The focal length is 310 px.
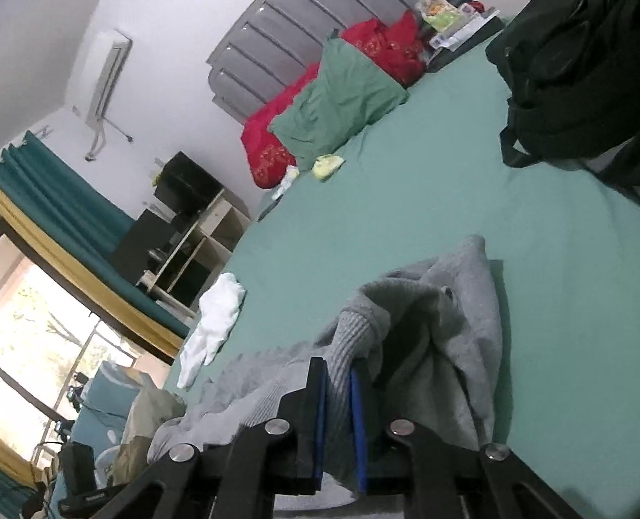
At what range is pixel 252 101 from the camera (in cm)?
173.1

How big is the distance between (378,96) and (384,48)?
25.2 cm

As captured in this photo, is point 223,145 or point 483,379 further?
point 223,145

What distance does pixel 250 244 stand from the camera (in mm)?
1166

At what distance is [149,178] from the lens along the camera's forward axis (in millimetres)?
2283

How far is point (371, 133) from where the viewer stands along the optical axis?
86.4 centimetres

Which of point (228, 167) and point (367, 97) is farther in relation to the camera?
point (228, 167)

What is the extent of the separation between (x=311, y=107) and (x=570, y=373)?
1.215 meters

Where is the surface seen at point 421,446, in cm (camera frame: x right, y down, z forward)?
(2.5, 4.7, 6.4)

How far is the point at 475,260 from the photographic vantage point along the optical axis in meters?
0.198

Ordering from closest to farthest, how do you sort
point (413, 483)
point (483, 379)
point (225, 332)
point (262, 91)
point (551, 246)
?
point (413, 483)
point (483, 379)
point (551, 246)
point (225, 332)
point (262, 91)

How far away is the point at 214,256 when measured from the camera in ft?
6.945

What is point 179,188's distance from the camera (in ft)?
6.456

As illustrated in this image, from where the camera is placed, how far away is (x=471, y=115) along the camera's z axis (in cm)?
43.6

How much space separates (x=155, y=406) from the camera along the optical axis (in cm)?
53.5

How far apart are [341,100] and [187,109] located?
142.0cm

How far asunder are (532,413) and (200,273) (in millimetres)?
2300

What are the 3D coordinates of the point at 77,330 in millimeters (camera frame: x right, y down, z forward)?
(-2737, 684, 2600)

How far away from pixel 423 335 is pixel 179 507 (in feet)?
0.462

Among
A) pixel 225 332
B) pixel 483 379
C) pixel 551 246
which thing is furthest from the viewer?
pixel 225 332

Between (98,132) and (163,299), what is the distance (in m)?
1.735

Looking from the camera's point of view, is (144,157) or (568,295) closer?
(568,295)

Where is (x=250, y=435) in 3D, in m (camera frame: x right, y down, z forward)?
(-0.019, 0.047, 0.072)
